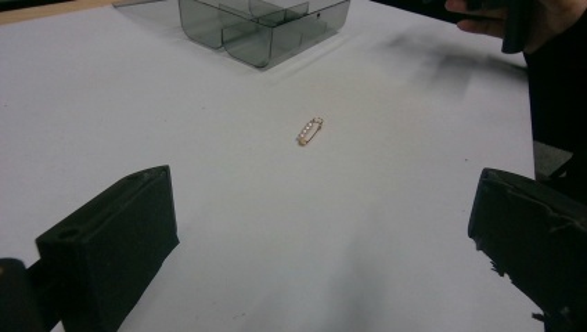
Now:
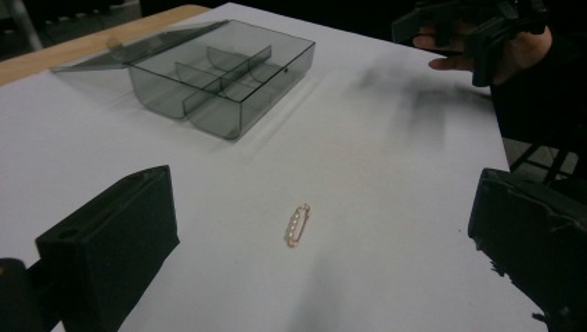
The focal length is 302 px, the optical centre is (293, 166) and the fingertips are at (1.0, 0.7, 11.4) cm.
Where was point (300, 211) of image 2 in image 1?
[313, 124]
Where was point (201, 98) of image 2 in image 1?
[239, 35]
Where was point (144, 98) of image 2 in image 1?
[188, 30]
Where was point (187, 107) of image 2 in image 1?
[225, 36]
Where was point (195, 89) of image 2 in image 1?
[233, 16]
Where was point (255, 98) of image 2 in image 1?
[286, 37]
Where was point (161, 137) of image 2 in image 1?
[198, 61]
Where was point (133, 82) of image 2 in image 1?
[180, 12]
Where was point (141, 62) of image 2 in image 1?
out of view
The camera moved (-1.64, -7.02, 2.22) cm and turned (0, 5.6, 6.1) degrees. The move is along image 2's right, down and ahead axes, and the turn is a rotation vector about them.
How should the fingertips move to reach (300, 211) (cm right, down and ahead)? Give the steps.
In image 1: (313, 124)
Lens distortion: small
Without the rotation = (313, 124) rotated by (0, -5.6, -6.1) degrees = (279, 124)
Shift in y = 124 - 211 = -87 px
Pixels from centre = 124 - 166 = -42 px
Depth = (focal length * move down - pixels from centre * move ahead) / shift = (302 * (-7.02) - (-42) * 2.22) / (-87) = (-2120.04 - (-93.24)) / (-87) = -2026.8 / (-87) = 23.3 cm
Right of the camera = (x - centre x) * depth / focal length = (300 - 293) * 23.3 / 302 = 0.5 cm
Down from the camera = (y - centre y) * depth / focal length = (211 - 166) * 23.3 / 302 = 3.5 cm
From the fingertips = (right, down, depth) - fingertips = (0.5, 3.5, 23.3) - (1.0, 0.7, 11.4) = (-0.5, 2.8, 11.9) cm
Would closing now pinch that exact spot? no
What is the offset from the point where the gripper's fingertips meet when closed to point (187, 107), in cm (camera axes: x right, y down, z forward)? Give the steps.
In image 1: (225, 36)
Lens distortion: small
Without the rotation = (225, 36) rotated by (0, -5.6, -6.1) degrees = (179, 42)
Shift in y = 42 - 107 = -65 px
Pixels from centre = 42 - 166 = -124 px
Depth = (focal length * move down - pixels from centre * move ahead) / shift = (302 * (-7.02) - (-124) * 2.22) / (-65) = (-2120.04 - (-275.28)) / (-65) = -1844.76 / (-65) = 28.4 cm
Right of the camera = (x - centre x) * depth / focal length = (187 - 293) * 28.4 / 302 = -10.0 cm
Down from the camera = (y - centre y) * depth / focal length = (107 - 166) * 28.4 / 302 = -5.5 cm
From the fingertips = (right, down, depth) - fingertips = (-10.0, -5.5, 28.4) - (1.0, 0.7, 11.4) = (-11.0, -6.2, 17.0) cm
Would closing now pinch that exact spot? no
